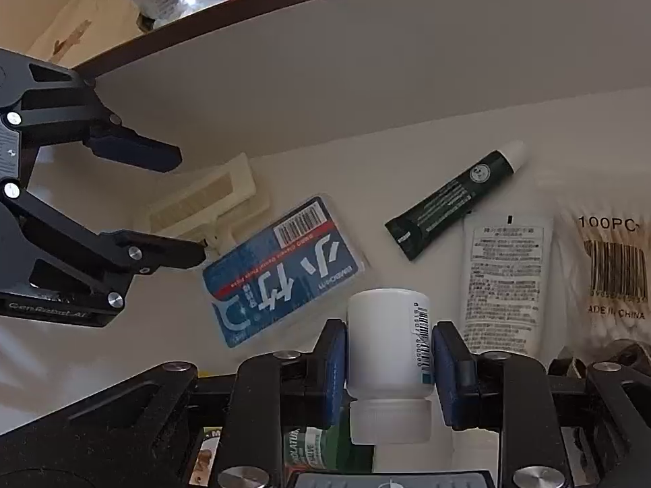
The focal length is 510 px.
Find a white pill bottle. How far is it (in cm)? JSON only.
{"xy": [389, 362], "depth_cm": 12.9}
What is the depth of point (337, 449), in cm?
20.1
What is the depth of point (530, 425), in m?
0.07
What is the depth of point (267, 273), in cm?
23.8
